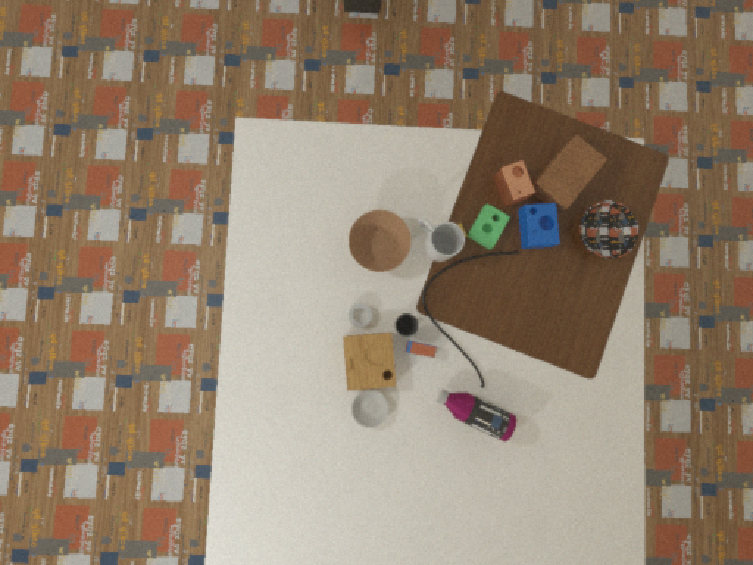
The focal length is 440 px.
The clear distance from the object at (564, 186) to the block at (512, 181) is 15 millimetres.
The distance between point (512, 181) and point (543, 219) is 112 millimetres.
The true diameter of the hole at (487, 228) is 23 millimetres.
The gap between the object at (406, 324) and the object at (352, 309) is 51 millimetres.
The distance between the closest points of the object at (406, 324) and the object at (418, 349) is 11 millimetres.
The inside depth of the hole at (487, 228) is 17 millimetres.
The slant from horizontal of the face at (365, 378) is 0°.
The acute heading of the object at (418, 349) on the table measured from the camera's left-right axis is 11°.
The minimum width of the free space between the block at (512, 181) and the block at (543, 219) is 15 millimetres.
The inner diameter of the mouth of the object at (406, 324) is 44 millimetres.
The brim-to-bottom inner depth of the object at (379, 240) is 52 millimetres.
